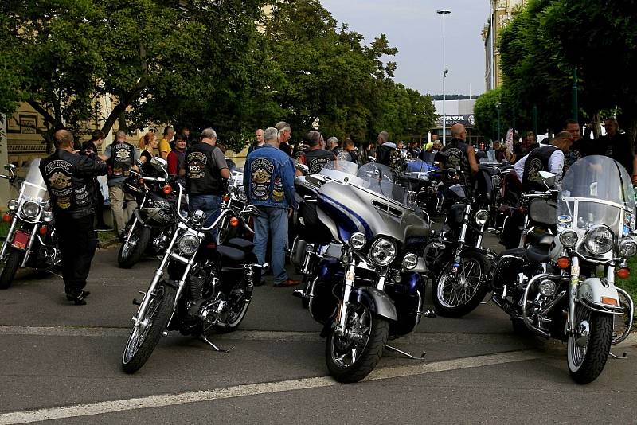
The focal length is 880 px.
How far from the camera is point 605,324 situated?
5625 millimetres

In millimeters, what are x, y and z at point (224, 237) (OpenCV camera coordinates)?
(-1208, 324, 11391)

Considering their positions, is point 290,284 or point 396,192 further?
point 290,284

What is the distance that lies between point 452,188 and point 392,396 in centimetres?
459

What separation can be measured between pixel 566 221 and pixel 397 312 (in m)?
1.37

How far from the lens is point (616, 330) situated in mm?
7527

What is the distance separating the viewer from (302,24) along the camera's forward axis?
38.9 m

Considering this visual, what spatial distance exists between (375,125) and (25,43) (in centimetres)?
3508

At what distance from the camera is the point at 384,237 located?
605 centimetres

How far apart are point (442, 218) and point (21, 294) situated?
36.8 ft

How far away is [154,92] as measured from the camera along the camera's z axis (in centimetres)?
1786

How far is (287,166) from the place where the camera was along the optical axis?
9.70 m

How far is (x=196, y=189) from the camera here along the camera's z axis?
10266 mm

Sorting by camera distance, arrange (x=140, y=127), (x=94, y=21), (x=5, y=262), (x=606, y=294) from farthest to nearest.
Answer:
(x=140, y=127), (x=94, y=21), (x=5, y=262), (x=606, y=294)

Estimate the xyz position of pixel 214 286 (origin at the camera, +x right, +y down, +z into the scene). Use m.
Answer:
(-0.80, 0.57, 6.80)

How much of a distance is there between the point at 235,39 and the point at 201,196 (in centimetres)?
977

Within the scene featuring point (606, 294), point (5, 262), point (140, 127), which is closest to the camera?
point (606, 294)

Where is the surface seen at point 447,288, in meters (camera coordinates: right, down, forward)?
(1.20, 0.71, 8.23)

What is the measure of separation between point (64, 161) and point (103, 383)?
316cm

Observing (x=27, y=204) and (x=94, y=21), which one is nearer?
(x=27, y=204)

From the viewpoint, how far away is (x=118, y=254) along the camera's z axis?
40.2ft

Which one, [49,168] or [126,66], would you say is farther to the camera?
[126,66]

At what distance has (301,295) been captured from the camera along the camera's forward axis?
6703mm
